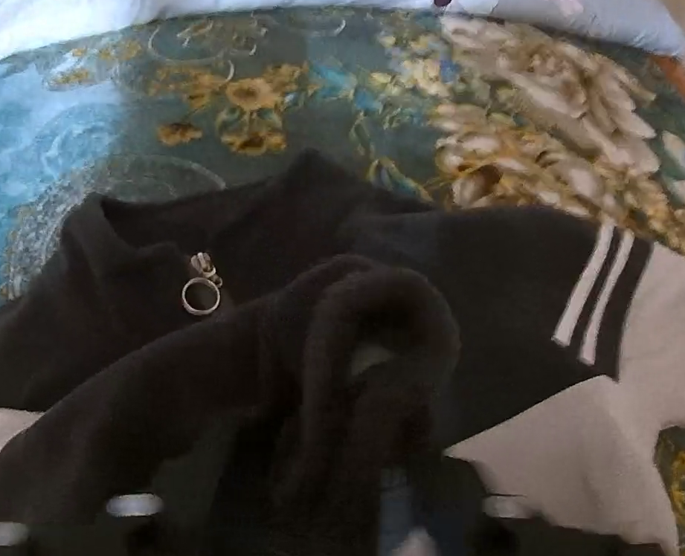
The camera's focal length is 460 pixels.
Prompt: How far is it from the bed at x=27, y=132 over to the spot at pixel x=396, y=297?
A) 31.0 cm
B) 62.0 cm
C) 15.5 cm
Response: A

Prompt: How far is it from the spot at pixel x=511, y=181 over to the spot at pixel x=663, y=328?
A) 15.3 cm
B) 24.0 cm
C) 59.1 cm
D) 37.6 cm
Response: A

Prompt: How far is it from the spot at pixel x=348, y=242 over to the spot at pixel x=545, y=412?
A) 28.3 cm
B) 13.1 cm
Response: B

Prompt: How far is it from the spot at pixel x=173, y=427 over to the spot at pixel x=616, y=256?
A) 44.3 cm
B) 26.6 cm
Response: B

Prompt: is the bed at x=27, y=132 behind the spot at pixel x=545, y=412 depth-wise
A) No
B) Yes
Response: B

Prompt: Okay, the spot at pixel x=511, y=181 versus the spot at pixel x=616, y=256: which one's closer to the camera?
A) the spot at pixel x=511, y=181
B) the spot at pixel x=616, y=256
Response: B

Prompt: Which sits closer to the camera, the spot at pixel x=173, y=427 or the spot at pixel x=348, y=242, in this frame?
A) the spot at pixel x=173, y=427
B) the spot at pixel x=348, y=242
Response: A

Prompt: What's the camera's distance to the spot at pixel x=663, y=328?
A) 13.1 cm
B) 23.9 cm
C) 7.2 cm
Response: B

